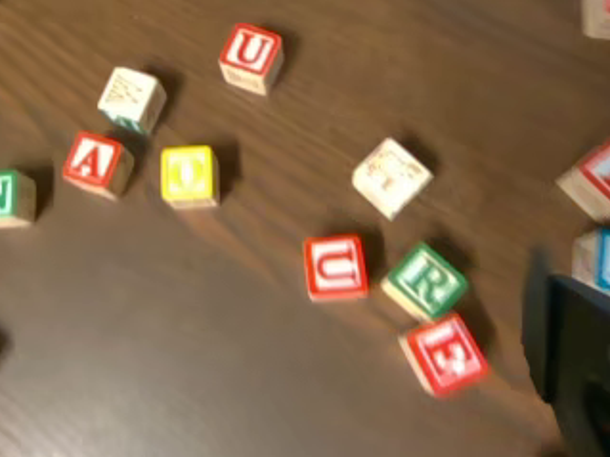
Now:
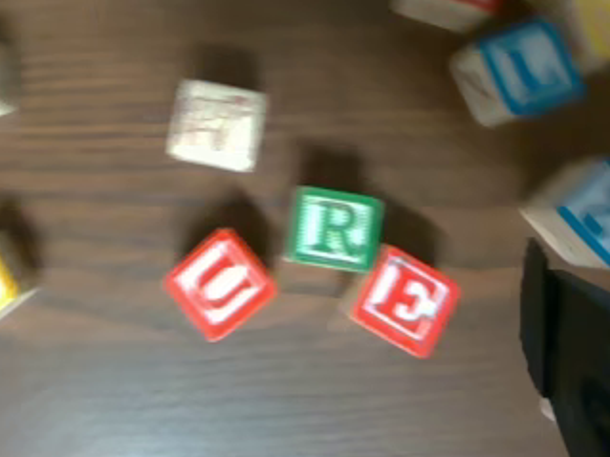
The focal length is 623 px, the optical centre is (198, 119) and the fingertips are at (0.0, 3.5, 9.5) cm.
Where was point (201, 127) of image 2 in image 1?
[383, 169]
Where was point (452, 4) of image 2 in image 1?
[598, 195]
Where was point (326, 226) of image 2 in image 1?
[423, 275]
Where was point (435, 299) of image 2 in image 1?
[466, 365]
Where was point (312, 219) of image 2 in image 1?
[417, 265]
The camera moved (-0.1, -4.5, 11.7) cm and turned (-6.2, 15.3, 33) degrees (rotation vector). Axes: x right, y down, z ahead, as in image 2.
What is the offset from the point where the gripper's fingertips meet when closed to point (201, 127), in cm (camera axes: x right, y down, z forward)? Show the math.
In image 1: (383, 169)
Lens distortion: small
Without the rotation = (383, 169) rotated by (6.2, -15.3, -33) degrees = (199, 45)
Disparity in y = 45 - 127 = -82 px
Pixels from centre = 45 - 119 = -74 px
Depth = (focal length * move down - pixels from centre * move ahead) / disparity = (623 * (-4.5) - (-74) * 11.7) / (-82) = (-2803.5 - (-865.8)) / (-82) = -1937.7 / (-82) = 23.6 cm
Right of the camera = (x - centre x) * depth / focal length = (201 - 198) * 23.6 / 623 = 0.1 cm
Down from the camera = (y - centre y) * depth / focal length = (127 - 119) * 23.6 / 623 = 0.3 cm
Offset = (right, down, depth) - fingertips = (0.1, 0.3, 23.6) - (0.0, 3.5, 9.5) = (0.1, -3.2, 14.1) cm
Would the fingertips close on that exact spot? no
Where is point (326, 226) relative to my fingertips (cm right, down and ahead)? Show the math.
In image 1: (423, 275)
Lens distortion: small
Without the rotation = (423, 275) rotated by (6.2, -15.3, -33) degrees = (280, 109)
Disparity in y = 109 - 226 = -117 px
Pixels from centre = 109 - 119 = -10 px
Depth = (focal length * move down - pixels from centre * move ahead) / disparity = (623 * (-4.5) - (-10) * 11.7) / (-117) = (-2803.5 - (-117)) / (-117) = -2686.5 / (-117) = 23.0 cm
Right of the camera = (x - centre x) * depth / focal length = (326 - 198) * 23.0 / 623 = 4.7 cm
Down from the camera = (y - centre y) * depth / focal length = (226 - 119) * 23.0 / 623 = 4.0 cm
Offset = (right, down, depth) - fingertips = (4.7, 4.0, 23.0) - (0.0, 3.5, 9.5) = (4.7, 0.5, 13.5) cm
Would the fingertips close on that exact spot? no
